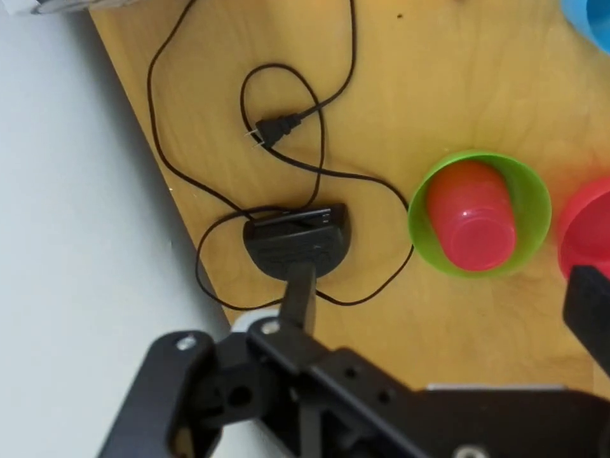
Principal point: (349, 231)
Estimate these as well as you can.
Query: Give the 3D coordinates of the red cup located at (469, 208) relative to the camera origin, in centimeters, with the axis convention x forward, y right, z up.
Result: (36.2, 9.3, 1.7)
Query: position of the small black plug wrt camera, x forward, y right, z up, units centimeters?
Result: (40.7, -6.6, 8.9)
